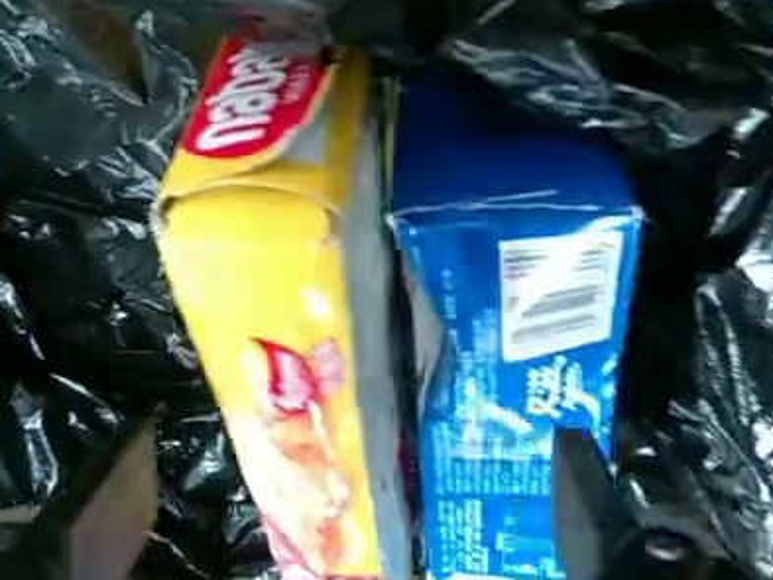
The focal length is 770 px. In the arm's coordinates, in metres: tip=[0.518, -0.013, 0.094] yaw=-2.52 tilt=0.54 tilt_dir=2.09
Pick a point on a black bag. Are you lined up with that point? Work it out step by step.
Black bag: at (748, 50)
Where the gripper would land: (358, 431)
Gap right in the image ≈ 0.077 m
Gap up in the image ≈ 0.063 m
Image right, in the arm's axes = (cos(yaw), sin(yaw)) = (cos(-2.52), sin(-2.52)) = (-0.813, -0.582)
Image up, in the arm's axes = (-sin(yaw), cos(yaw)) = (0.582, -0.813)
Move = gap right · image right + gap up · image up = 0.077 · (-0.813, -0.582) + 0.063 · (0.582, -0.813) = (-0.026, -0.096) m
New position = tip + move = (0.518, -0.013) + (-0.026, -0.096) = (0.492, -0.109) m
Distance to move = √((-0.026)² + (-0.096)²) = 0.099 m
Lined up (within 0.02 m)? 0.099 ≥ 0.02, so no
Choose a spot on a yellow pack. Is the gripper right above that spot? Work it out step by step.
Yellow pack: at (278, 384)
Where the gripper would land: (358, 431)
Gap right in the image ≈ -0.014 m
Gap up in the image ≈ 0.019 m
Image right, in the arm's axes = (cos(yaw), sin(yaw)) = (cos(-2.52), sin(-2.52)) = (-0.813, -0.582)
Image up, in the arm's axes = (-sin(yaw), cos(yaw)) = (0.582, -0.813)
Move = gap right · image right + gap up · image up = -0.014 · (-0.813, -0.582) + 0.019 · (0.582, -0.813) = (0.022, -0.007) m
New position = tip + move = (0.518, -0.013) + (0.022, -0.007) = (0.540, -0.020) m
Distance to move = √(0.022² + (-0.007)²) = 0.023 m
Lined up (within 0.02 m)? 0.023 ≥ 0.02, so no
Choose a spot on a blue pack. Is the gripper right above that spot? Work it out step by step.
Blue pack: at (524, 345)
Where the gripper would land: (358, 431)
Gap right in the image ≈ 0.035 m
Gap up in the image ≈ -0.002 m
Image right, in the arm's axes = (cos(yaw), sin(yaw)) = (cos(-2.52), sin(-2.52)) = (-0.813, -0.582)
Image up, in the arm's axes = (-sin(yaw), cos(yaw)) = (0.582, -0.813)
Move = gap right · image right + gap up · image up = 0.035 · (-0.813, -0.582) + (-0.002) · (0.582, -0.813) = (-0.030, -0.019) m
New position = tip + move = (0.518, -0.013) + (-0.030, -0.019) = (0.488, -0.032) m
Distance to move = √((-0.030)² + (-0.019)²) = 0.036 m
Lined up (within 0.02 m)? 0.036 ≥ 0.02, so no
